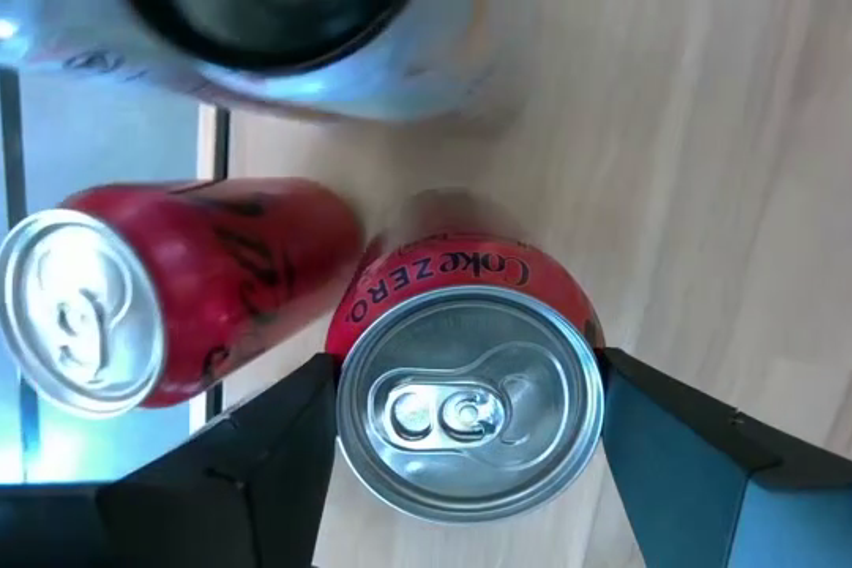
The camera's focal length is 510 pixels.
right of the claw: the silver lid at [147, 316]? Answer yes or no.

no

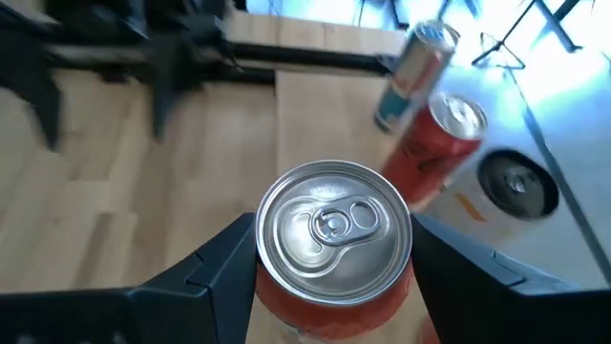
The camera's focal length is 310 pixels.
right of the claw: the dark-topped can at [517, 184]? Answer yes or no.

yes

